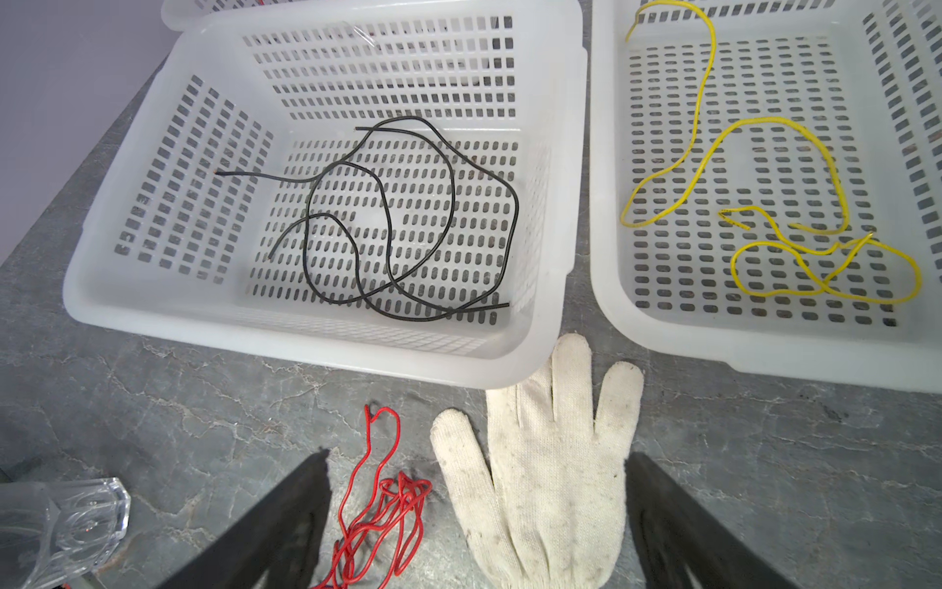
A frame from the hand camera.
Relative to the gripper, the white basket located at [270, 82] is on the left.
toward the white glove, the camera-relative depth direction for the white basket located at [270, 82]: closer
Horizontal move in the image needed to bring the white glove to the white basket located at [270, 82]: left.
